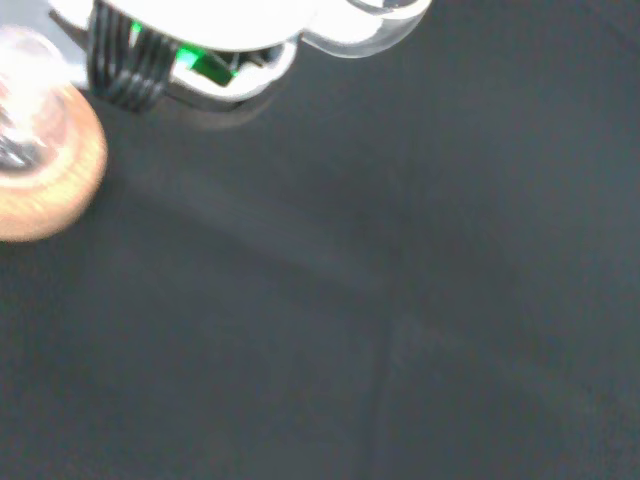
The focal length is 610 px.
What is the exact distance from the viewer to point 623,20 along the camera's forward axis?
700mm

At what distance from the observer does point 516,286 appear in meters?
0.473

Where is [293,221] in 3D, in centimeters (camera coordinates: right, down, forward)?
(-1.8, -1.2, 38.1)

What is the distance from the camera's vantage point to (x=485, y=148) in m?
0.503

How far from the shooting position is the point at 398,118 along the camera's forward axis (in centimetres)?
45.8

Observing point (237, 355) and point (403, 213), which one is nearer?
point (237, 355)

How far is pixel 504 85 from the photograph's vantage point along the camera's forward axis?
542 millimetres

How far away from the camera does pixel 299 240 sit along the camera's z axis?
379 mm

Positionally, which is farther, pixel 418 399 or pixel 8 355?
pixel 418 399

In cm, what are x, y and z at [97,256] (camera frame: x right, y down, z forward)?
(-11.4, 0.8, 31.2)

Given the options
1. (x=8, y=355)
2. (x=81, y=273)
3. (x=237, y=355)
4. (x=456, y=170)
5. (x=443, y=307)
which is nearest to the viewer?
(x=8, y=355)

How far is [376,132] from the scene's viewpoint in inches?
17.41

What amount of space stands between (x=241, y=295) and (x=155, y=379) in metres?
0.066

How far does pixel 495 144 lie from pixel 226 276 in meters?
0.277

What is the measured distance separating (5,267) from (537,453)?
0.357 meters

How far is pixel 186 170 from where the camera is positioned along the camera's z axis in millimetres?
352

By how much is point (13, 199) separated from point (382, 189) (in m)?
0.240

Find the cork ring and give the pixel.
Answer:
(45, 195)
